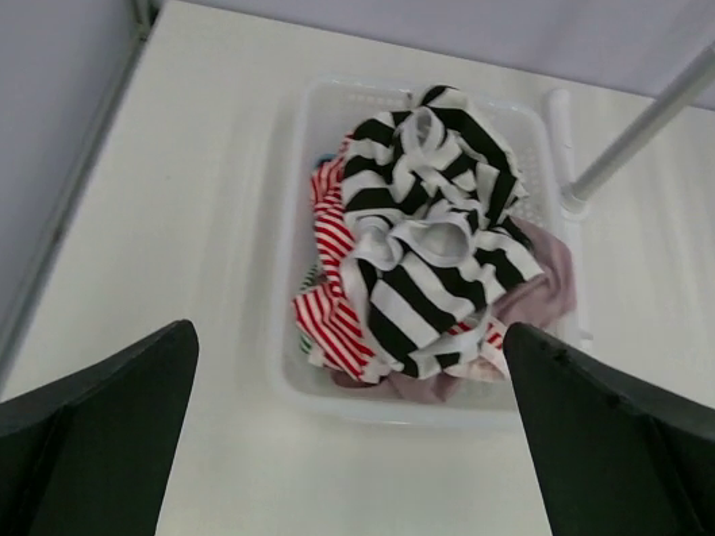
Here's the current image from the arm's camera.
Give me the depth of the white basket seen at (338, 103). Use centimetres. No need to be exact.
Around 55 centimetres.
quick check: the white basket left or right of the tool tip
Left.
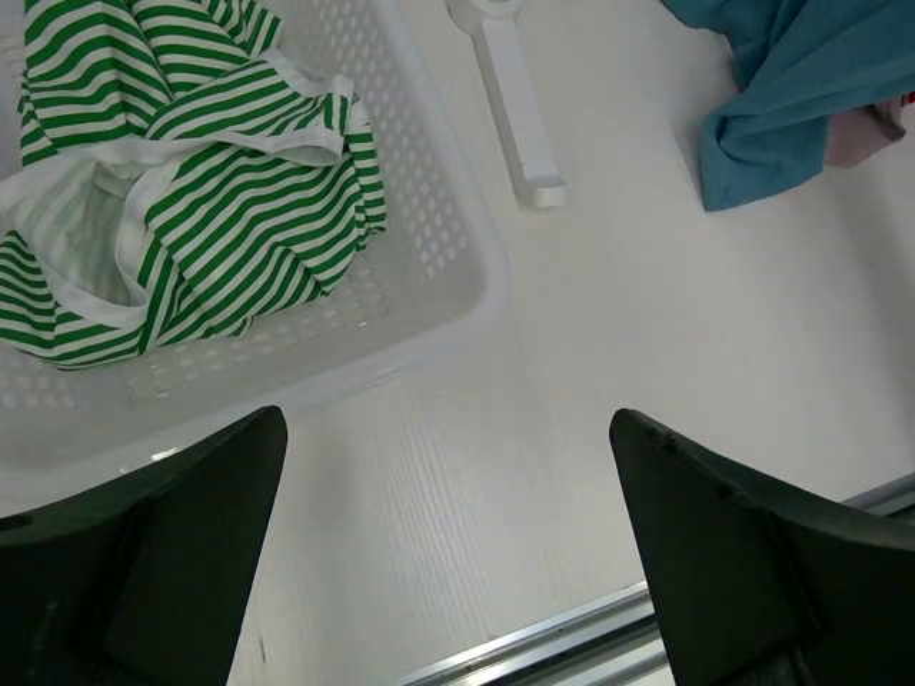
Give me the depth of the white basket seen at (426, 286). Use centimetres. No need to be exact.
Around 35 centimetres.
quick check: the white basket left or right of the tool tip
Left.
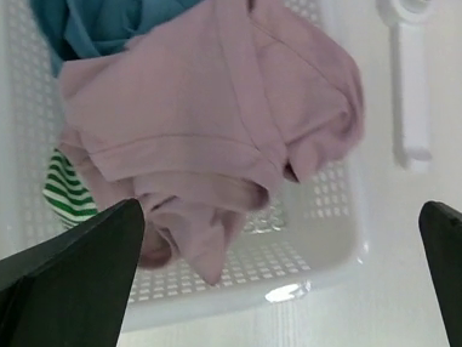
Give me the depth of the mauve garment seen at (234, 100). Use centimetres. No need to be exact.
Around 34 centimetres.
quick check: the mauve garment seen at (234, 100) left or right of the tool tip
Left.
